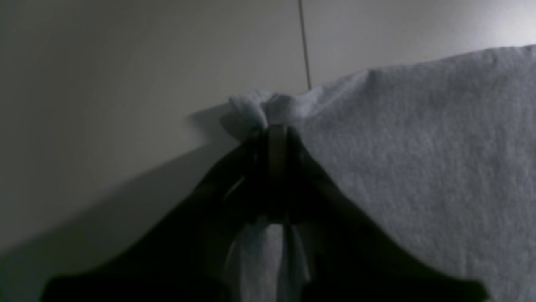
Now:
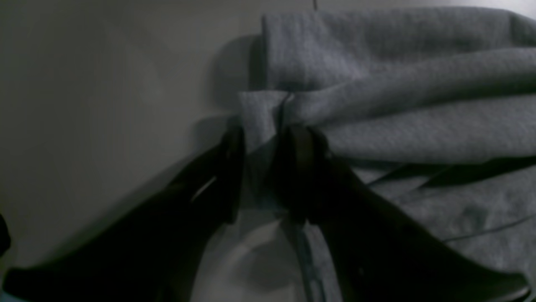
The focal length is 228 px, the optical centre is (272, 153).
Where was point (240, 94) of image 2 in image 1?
moved
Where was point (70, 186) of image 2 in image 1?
out of view
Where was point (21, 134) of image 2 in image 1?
out of view
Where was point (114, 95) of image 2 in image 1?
out of view
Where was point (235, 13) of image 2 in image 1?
out of view
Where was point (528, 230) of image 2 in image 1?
out of view
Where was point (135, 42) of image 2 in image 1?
out of view
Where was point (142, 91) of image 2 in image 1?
out of view
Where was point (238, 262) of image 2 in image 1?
out of view
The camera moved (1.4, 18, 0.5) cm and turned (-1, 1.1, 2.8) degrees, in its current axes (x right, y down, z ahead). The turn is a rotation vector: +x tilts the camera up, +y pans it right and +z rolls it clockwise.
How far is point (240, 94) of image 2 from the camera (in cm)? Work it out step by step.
Match in image 1: it moved, so can't triangulate
Estimated depth ~ 10.5 cm
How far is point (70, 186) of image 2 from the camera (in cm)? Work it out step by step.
Match in image 1: out of view, so can't triangulate
Estimated depth ~ 11.5 cm
